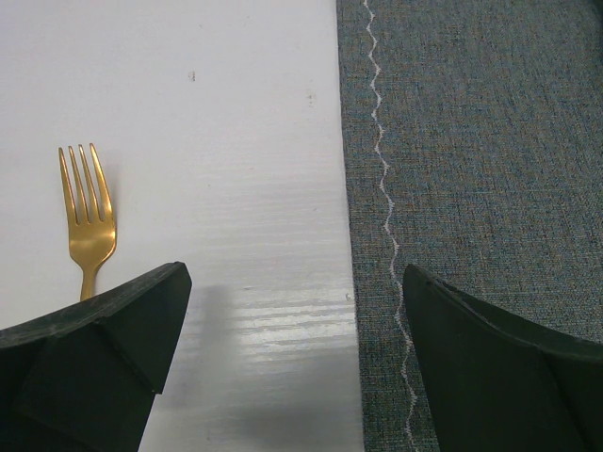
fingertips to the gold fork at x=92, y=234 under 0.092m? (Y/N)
N.
